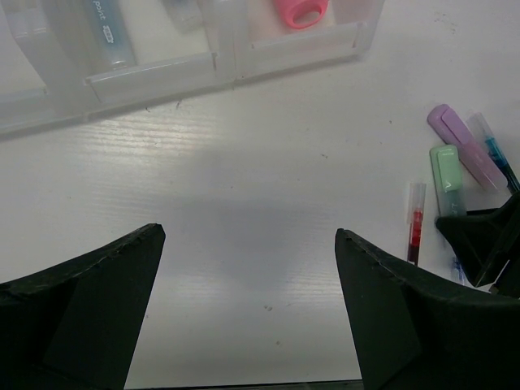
Counting only the direction the gripper points, the blue pen @ [477, 123] is ahead of the jaw tips by 19.2 cm.
The lilac highlighter @ [444, 121] is positioned to the gripper's right.
With the gripper as reference, the stubby pink marker @ [298, 14] sits to the right.
